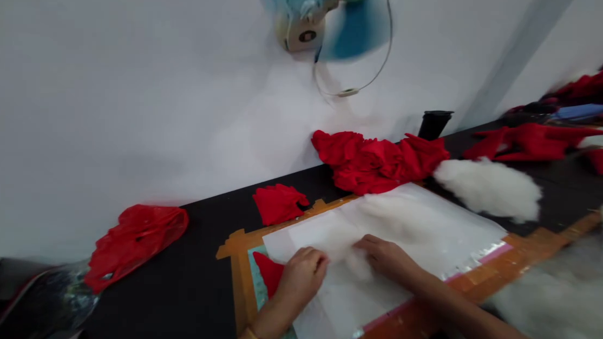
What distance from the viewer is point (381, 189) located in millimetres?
516

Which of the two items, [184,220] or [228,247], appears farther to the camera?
[184,220]

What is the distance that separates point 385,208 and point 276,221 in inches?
11.52

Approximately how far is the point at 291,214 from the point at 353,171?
9.85 inches

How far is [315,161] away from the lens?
679 millimetres

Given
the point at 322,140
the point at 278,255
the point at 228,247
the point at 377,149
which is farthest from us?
the point at 322,140

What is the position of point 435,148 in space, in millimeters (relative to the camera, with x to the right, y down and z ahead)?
(414, -87, 512)

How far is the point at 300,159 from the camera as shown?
67.0 cm

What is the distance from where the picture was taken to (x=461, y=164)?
447 millimetres

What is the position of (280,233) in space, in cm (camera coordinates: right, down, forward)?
(-5.7, 23.0, 46.1)

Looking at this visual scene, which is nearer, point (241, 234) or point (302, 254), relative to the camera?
point (302, 254)

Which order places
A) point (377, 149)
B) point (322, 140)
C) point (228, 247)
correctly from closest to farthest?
point (228, 247) < point (377, 149) < point (322, 140)

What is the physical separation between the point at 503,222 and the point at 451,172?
0.19 m

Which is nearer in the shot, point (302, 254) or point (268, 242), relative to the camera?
point (302, 254)

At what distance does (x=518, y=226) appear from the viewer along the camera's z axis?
1.274ft

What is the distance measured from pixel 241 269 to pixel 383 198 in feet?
1.35

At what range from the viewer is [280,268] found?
0.35m

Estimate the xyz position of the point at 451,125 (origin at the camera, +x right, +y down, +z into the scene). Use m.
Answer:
(0.804, -0.314, 0.891)

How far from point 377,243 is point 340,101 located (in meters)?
0.54

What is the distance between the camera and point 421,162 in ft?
1.75

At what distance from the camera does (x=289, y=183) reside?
909mm

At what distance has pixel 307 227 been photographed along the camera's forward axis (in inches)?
18.10

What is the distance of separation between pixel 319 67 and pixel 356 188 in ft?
1.51
